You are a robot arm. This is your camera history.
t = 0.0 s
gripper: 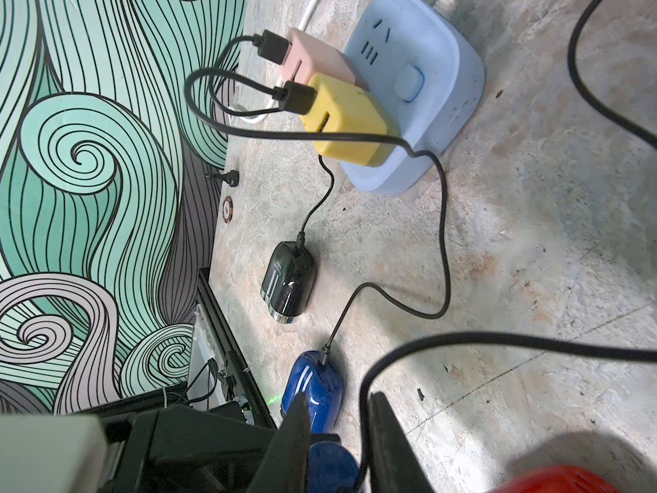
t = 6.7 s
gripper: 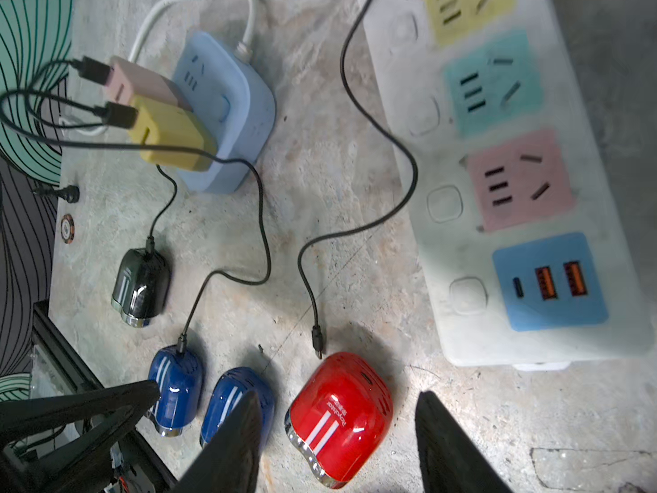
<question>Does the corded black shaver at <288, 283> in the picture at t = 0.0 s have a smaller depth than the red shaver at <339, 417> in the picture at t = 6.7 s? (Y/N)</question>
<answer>N.</answer>
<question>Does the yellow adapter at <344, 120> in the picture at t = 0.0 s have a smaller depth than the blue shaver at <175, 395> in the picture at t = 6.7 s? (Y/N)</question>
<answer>Y.</answer>
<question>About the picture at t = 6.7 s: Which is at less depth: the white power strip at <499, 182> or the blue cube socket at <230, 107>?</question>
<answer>The white power strip.</answer>
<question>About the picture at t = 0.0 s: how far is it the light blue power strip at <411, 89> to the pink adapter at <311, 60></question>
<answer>5.6 centimetres.</answer>
